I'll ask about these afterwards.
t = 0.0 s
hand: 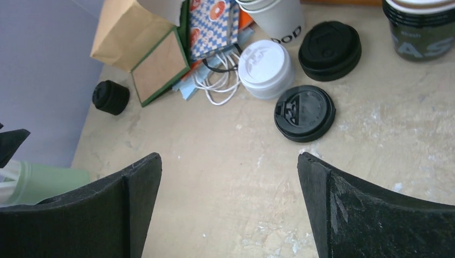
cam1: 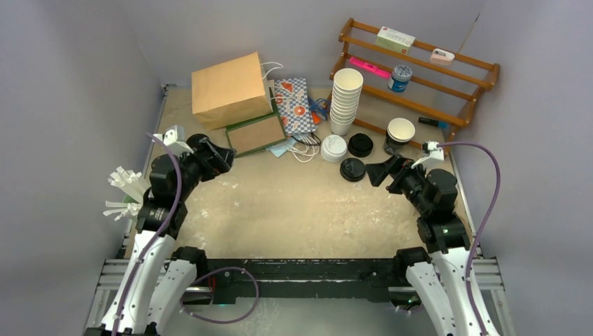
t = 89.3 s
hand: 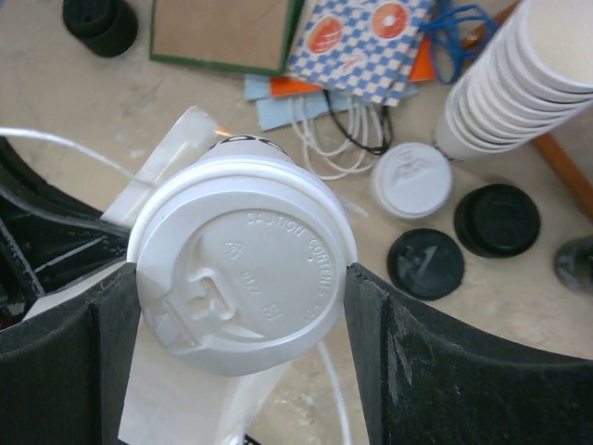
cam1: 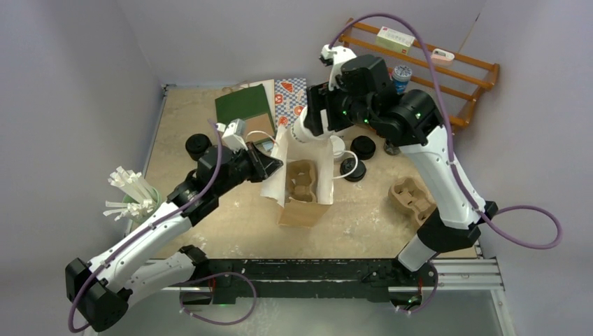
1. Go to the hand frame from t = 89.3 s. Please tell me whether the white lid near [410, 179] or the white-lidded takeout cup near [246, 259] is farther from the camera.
white lid
